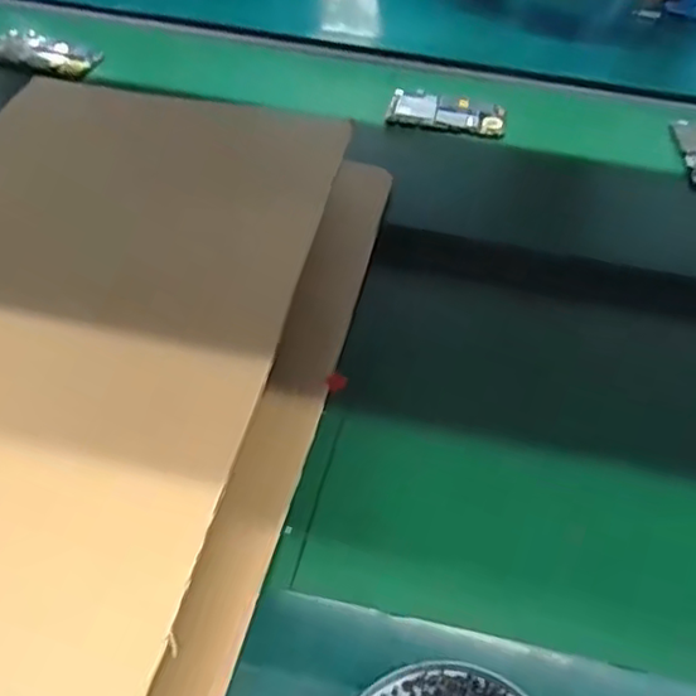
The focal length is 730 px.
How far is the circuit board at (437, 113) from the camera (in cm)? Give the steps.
Opposite edges: (388, 106), (505, 122)
Physical span ≈ 12.6 cm
Span in pixels = sqrt((505 - 388)^2 + (122 - 106)^2) = 118 px
Distance from the camera = focal length * physical span / span in pixels = 730 * 12.6 / 118 = 77.9 cm
